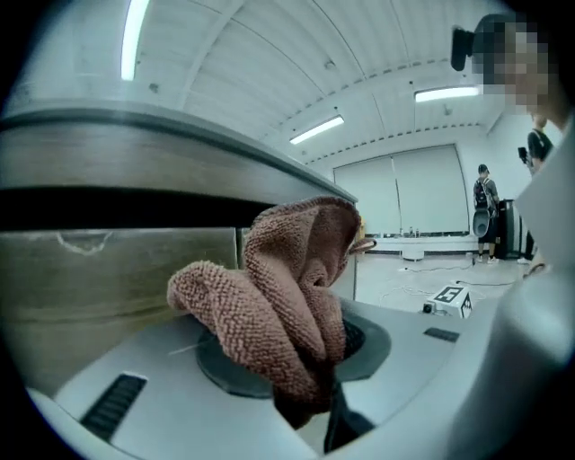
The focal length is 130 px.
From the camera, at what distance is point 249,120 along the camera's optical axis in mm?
2261

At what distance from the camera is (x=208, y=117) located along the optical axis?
1.939 m

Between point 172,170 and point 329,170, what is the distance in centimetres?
422.9

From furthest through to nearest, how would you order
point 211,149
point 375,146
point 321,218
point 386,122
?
point 375,146, point 386,122, point 211,149, point 321,218

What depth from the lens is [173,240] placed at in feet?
0.322

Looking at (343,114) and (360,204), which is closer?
(343,114)

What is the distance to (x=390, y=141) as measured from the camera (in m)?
2.483

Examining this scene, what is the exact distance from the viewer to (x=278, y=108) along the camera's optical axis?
6.586 feet

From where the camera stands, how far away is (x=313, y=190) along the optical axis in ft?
0.712

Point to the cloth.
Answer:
(287,297)

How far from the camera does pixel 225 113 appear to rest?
6.415 ft

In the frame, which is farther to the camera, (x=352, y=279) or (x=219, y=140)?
(x=352, y=279)

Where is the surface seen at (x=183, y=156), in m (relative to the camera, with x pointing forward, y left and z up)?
(0.081, 0.080, 0.055)

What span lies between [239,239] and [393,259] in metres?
3.076

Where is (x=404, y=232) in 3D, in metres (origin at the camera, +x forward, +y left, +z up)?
(2.497, -2.580, -0.075)

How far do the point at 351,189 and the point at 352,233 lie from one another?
384.8cm

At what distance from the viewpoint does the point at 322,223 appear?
0.247 feet

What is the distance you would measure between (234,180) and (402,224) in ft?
11.638
